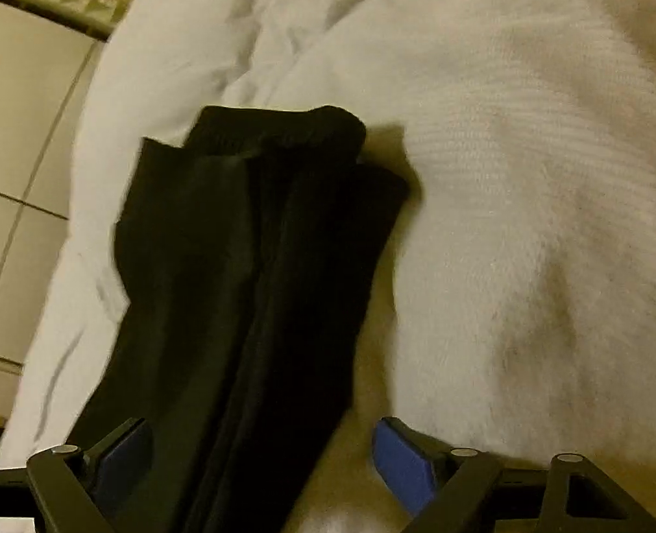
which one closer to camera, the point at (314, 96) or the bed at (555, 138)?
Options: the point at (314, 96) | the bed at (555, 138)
the bed at (555, 138)
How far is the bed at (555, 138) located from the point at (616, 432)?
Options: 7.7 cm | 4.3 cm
7.7 cm
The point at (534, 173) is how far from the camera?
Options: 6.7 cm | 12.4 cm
12.4 cm
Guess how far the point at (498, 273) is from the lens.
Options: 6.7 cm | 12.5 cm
12.5 cm
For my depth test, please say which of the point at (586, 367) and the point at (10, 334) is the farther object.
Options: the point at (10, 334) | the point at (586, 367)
the point at (10, 334)
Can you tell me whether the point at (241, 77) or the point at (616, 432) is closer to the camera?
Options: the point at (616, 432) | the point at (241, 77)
the point at (616, 432)
